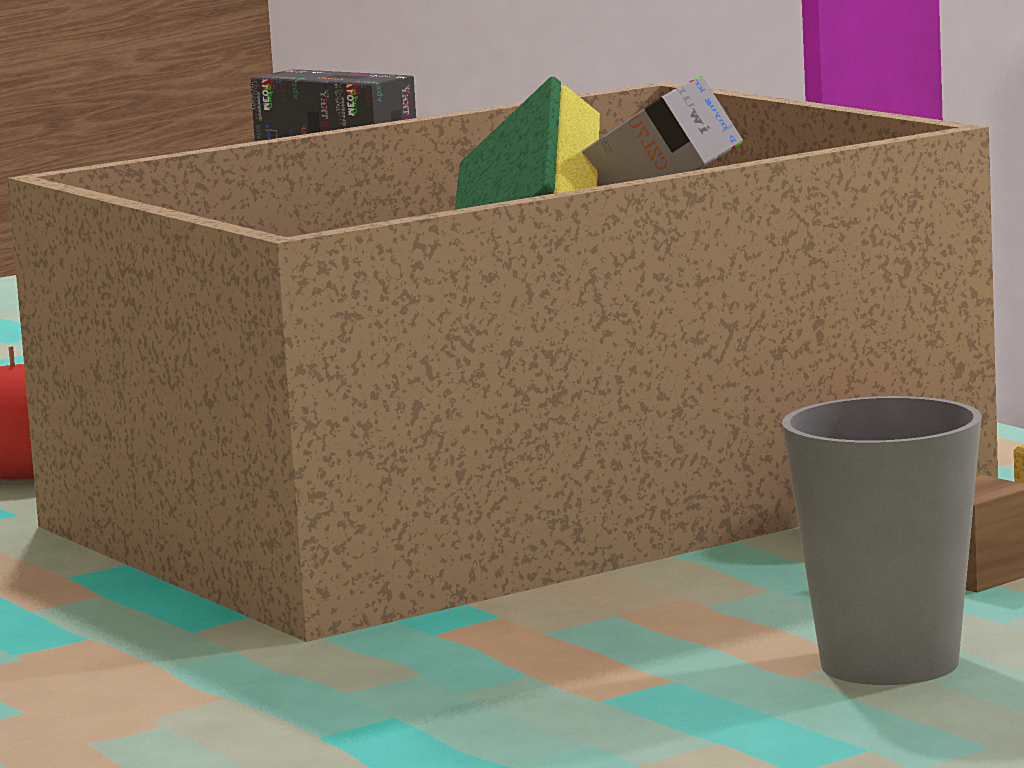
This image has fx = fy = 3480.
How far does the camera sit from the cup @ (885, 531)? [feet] 4.4
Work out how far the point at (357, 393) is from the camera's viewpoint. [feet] 4.8
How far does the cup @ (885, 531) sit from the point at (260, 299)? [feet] 0.9
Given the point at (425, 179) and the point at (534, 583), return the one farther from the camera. point at (425, 179)
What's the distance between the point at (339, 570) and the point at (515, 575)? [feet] 0.3
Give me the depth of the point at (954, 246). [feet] 5.3
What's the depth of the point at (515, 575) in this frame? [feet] 5.0
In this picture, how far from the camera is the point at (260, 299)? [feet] 4.7
